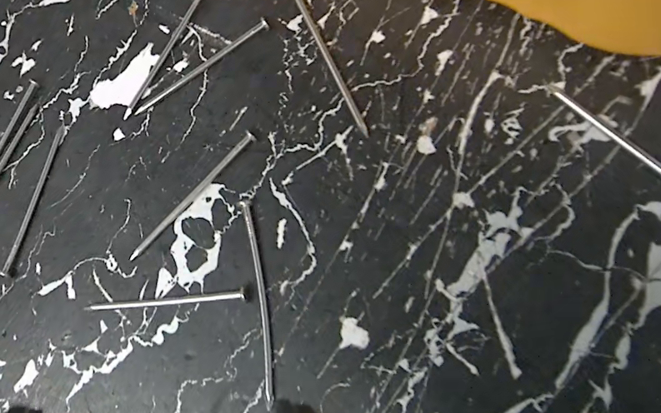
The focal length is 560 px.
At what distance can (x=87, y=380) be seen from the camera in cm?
23.6

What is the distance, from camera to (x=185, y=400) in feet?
0.757

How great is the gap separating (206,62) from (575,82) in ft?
0.481

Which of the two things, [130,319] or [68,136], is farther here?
[68,136]

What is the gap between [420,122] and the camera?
0.245 meters

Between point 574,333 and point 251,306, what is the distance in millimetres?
109

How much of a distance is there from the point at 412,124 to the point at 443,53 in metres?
0.031

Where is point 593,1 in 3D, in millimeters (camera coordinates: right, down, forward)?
(79, -62, 204)

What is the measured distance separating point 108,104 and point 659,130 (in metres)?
0.220

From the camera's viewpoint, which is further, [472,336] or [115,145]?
[115,145]

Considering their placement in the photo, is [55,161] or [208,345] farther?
[55,161]

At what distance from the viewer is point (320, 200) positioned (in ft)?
0.794

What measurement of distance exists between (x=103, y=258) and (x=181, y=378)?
0.197 ft

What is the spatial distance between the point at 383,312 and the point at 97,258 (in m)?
0.124

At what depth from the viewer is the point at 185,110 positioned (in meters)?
0.257

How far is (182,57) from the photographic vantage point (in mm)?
263

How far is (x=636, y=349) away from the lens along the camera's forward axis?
0.223 metres

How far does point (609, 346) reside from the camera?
0.733 feet

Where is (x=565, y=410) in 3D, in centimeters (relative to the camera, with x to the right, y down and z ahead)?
(6.8, 5.8, 22.1)

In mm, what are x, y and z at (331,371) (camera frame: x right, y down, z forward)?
(-3, 56, 229)

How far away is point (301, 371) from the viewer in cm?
23.0
